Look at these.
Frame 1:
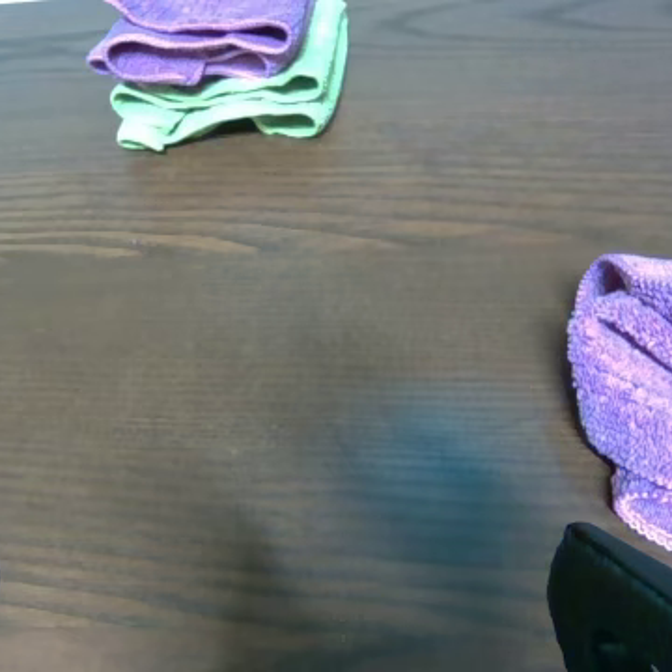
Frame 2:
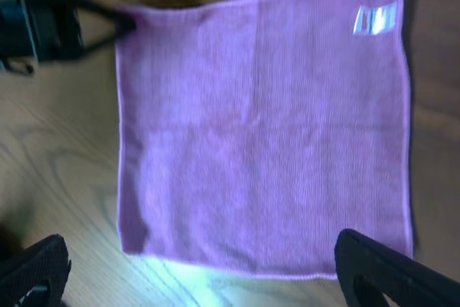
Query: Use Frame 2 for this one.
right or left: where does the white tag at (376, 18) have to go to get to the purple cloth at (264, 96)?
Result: left
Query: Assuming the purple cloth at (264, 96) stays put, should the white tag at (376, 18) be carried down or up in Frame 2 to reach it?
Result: down
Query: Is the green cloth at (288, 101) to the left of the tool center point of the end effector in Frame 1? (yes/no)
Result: no
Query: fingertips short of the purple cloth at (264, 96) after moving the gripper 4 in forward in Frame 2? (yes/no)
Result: yes
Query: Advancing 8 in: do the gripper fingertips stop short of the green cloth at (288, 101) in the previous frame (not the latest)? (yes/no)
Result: yes
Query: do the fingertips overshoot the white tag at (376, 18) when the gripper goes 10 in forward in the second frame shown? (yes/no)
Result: yes
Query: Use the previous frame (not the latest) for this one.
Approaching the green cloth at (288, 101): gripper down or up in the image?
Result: up
